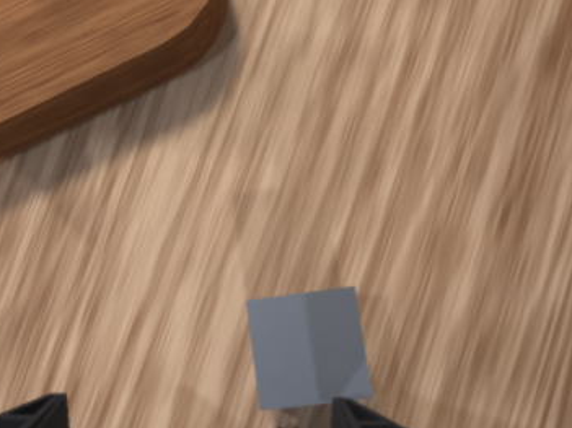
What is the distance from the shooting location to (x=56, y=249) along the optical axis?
17.7 centimetres

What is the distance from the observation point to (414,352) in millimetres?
167

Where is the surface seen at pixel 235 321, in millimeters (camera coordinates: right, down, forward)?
(-20, 41, 170)

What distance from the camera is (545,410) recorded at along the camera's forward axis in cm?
16.3

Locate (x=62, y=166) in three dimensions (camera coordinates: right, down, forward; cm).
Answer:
(-9.2, -1.9, 18.6)

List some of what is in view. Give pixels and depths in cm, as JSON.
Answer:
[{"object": "cube", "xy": [308, 349], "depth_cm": 13.6}]

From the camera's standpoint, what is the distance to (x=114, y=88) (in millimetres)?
182

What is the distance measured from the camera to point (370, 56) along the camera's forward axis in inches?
7.68

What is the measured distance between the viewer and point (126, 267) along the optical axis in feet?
0.57

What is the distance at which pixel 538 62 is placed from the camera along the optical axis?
0.634ft

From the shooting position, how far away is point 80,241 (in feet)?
0.58
